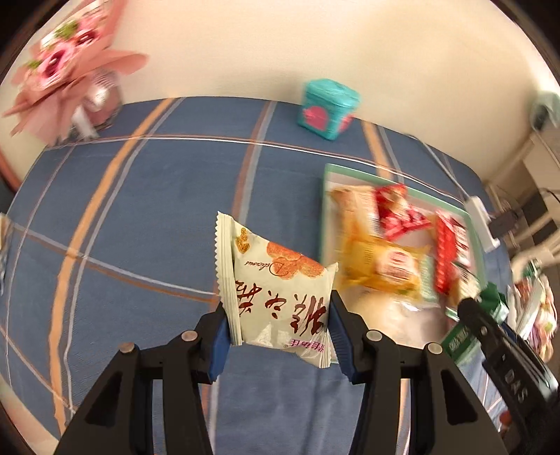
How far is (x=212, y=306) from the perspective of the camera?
0.201 m

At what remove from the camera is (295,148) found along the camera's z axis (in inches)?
12.21

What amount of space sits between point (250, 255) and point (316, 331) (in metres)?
0.051

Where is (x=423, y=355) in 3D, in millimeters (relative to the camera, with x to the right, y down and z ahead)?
(57, 45, 61)

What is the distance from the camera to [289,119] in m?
0.349

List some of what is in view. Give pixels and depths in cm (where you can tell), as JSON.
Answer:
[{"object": "pink paper-wrapped bouquet", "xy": [67, 67]}, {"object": "blue plaid cloth", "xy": [140, 217], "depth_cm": 23.2}]

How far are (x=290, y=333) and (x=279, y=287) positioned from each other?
0.079 feet

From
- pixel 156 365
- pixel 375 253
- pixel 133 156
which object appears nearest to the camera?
pixel 156 365

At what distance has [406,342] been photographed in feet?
0.663

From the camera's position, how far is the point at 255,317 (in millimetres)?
97

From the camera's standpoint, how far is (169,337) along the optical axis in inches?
7.09

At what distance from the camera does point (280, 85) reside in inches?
13.70

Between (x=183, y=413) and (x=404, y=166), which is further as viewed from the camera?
(x=404, y=166)

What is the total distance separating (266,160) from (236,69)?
0.233m

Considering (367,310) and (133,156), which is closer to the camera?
(367,310)

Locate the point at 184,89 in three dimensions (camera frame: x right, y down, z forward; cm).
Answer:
(-20.5, -32.6, 34.9)

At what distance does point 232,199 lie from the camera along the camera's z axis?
25.7 cm

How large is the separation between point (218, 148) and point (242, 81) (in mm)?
190
